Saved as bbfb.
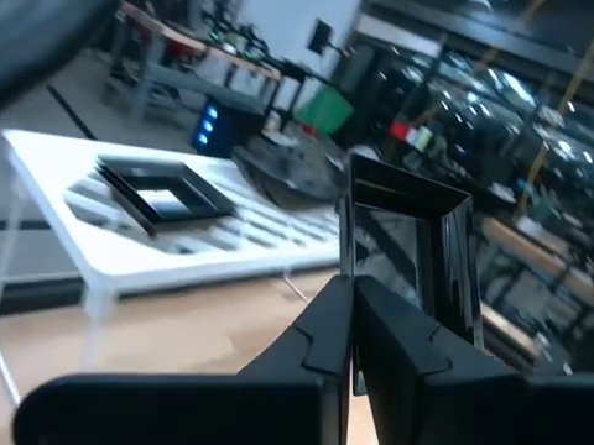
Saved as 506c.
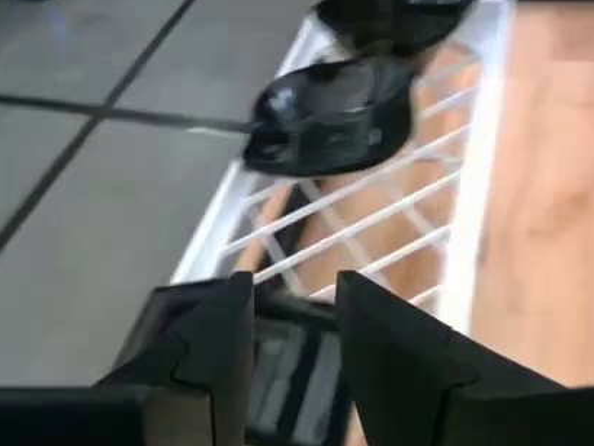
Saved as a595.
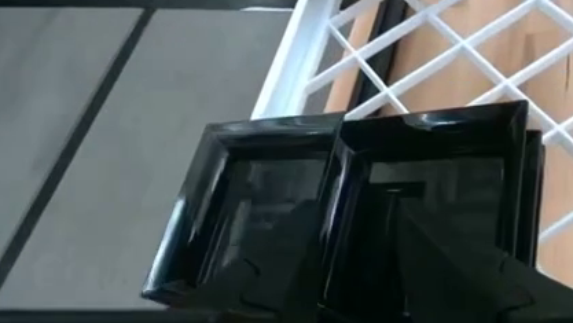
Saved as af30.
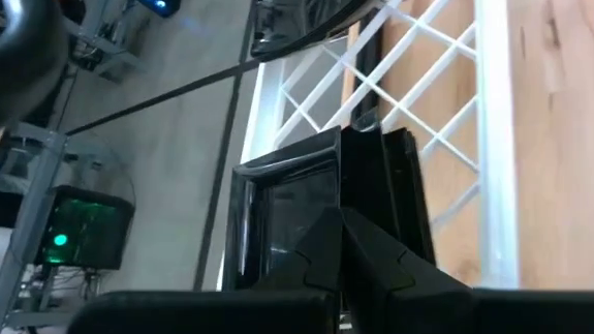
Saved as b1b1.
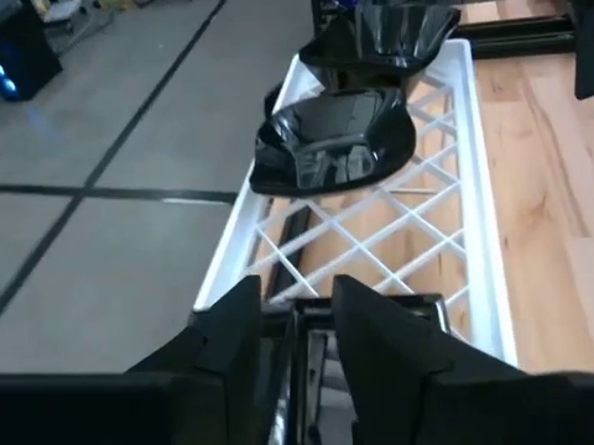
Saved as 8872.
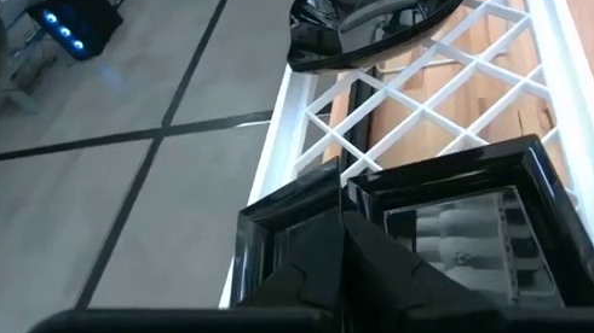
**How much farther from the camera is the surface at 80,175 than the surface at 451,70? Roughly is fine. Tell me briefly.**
169 cm behind.

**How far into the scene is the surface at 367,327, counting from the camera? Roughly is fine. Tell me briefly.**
That's 8 cm.

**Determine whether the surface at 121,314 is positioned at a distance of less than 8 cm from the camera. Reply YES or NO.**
YES

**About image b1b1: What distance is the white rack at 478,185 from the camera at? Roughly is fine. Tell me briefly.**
It's roughly 23 cm from the lens.

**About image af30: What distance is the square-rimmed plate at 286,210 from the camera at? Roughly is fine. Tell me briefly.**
13 cm, roughly.

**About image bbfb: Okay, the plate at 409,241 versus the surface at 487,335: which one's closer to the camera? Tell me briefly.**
Going with the plate at 409,241.

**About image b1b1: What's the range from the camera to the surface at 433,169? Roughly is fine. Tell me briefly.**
25 cm from the camera.

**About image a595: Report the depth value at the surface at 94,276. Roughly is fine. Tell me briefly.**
Depth: 137 cm.

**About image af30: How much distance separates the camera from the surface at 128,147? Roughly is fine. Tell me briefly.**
That's 266 cm.

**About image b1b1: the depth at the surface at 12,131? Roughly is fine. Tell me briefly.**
Depth: 239 cm.

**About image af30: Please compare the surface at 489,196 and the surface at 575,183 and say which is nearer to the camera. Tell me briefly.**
The surface at 489,196, it seems.

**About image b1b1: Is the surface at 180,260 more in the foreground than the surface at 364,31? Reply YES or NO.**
NO

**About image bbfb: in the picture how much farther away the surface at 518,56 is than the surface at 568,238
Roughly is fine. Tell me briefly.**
The surface at 518,56 is 216 cm farther back.

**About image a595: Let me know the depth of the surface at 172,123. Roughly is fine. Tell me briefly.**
Depth: 156 cm.

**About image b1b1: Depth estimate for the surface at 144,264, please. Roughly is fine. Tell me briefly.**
The surface at 144,264 sits about 151 cm away.

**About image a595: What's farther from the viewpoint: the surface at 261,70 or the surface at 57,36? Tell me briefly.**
The surface at 57,36 lies farther out.

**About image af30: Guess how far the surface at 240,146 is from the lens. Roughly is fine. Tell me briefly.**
It's roughly 179 cm from the lens.

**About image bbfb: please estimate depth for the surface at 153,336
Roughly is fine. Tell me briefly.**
About 36 cm from the camera.

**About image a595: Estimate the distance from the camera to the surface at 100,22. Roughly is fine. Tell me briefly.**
Depth: 199 cm.

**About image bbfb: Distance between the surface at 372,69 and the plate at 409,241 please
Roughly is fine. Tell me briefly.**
~493 cm

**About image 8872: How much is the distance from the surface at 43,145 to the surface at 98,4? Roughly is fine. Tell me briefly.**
Best guess: 120 cm.

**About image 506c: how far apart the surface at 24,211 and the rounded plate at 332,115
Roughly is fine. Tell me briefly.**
They're about 175 cm apart.

